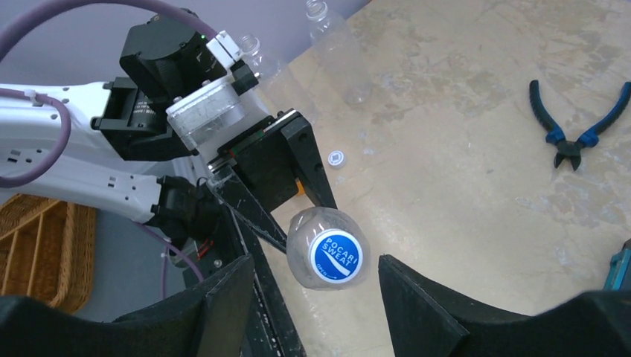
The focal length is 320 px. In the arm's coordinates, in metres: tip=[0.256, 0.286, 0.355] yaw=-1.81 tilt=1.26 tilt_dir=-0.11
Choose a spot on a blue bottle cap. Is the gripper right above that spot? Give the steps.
Blue bottle cap: at (335, 254)
Where the gripper would land: (343, 278)
Gap right in the picture ~ -0.002 m
Gap up in the picture ~ 0.012 m
Picture right, in the arm's axes = (cos(yaw), sin(yaw)) = (cos(-1.81), sin(-1.81)) = (-0.237, -0.972)
Picture up, in the arm's axes = (-sin(yaw), cos(yaw)) = (0.972, -0.237)
Move = gap right * picture right + gap up * picture up = -0.002 * (-0.237, -0.972) + 0.012 * (0.972, -0.237) = (0.012, -0.001) m
Goal = tip + move = (0.256, 0.286) + (0.012, -0.001) = (0.268, 0.285) m
Length of the move = sqrt(0.012**2 + (-0.001)**2) = 0.012 m
Lined up (within 0.02 m)? 0.012 < 0.02, so yes
